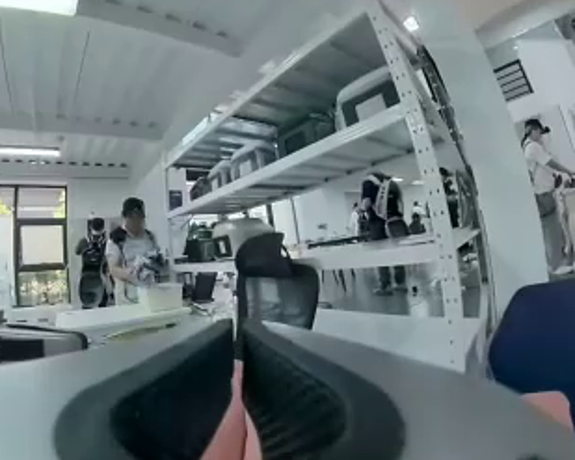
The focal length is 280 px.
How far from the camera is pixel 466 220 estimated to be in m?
1.199

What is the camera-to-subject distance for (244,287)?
130.0 cm

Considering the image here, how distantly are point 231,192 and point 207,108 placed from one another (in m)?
1.831

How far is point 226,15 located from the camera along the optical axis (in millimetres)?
1852

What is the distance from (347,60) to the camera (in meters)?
1.167

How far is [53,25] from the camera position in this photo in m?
1.348

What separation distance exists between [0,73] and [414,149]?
3499 mm

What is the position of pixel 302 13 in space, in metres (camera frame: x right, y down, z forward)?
(0.160, -1.545, 1.691)

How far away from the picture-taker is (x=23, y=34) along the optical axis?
4.247 feet

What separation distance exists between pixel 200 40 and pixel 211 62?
0.524 metres

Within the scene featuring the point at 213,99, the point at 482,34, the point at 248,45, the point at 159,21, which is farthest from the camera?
the point at 482,34

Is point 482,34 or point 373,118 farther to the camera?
point 482,34

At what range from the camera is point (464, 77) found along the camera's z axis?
3.397ft

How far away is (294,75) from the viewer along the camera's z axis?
121.6cm

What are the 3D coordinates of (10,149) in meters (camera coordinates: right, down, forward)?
(-3.409, -0.883, 2.375)

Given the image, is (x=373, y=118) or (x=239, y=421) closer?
(x=239, y=421)

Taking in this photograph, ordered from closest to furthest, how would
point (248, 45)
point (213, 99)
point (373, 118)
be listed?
point (373, 118), point (248, 45), point (213, 99)

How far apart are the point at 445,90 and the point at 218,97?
2.217 meters

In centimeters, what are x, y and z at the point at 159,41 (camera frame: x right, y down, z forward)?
(-97.1, -145.6, 173.1)

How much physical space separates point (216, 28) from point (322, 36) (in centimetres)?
157.3

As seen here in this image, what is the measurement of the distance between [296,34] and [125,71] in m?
1.744

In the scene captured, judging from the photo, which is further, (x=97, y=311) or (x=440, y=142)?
(x=97, y=311)

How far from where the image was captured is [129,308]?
1796 mm
